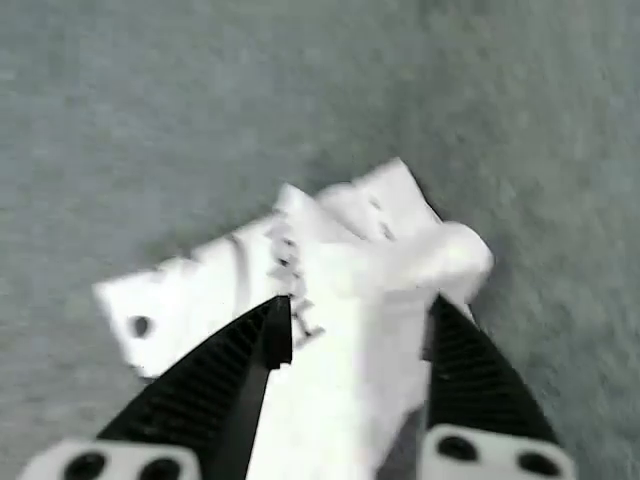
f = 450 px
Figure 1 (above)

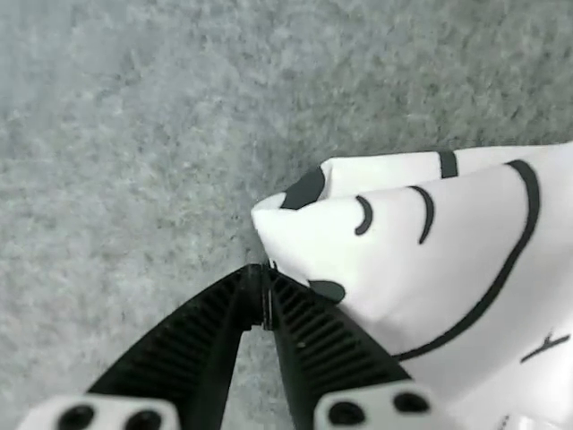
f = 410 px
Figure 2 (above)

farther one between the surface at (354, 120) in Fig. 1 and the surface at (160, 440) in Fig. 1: surface at (354, 120) in Fig. 1
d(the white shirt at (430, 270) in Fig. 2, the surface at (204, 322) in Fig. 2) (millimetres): 61
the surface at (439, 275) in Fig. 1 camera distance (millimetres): 212
